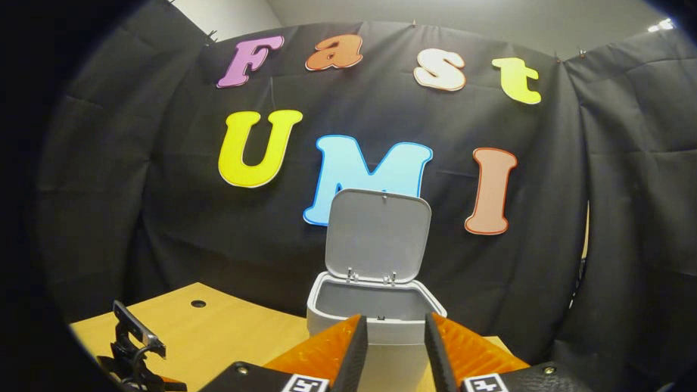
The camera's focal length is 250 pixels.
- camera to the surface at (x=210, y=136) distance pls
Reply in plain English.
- It's about 79.9 cm away.
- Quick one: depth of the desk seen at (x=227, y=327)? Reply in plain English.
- It's 54.0 cm away.
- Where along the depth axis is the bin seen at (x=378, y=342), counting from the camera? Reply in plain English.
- 25.2 cm.
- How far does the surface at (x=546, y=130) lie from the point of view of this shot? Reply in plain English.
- Depth: 60.3 cm.
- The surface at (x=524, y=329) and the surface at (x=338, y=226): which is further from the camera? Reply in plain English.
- The surface at (x=524, y=329) is further.
